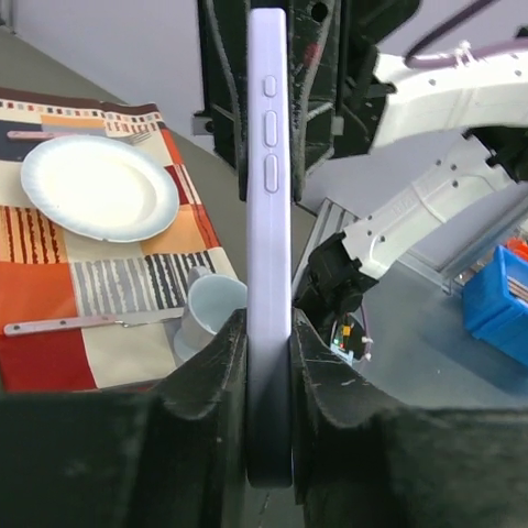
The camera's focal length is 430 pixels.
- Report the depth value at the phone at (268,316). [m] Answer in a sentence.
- It's roughly 0.111 m from the lens.
